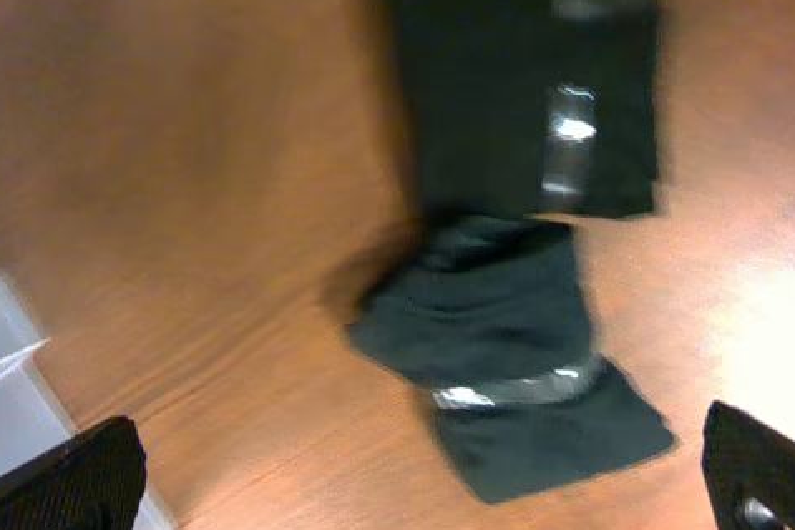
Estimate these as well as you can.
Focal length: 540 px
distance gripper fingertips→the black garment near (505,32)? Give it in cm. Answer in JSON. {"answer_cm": 21.0}
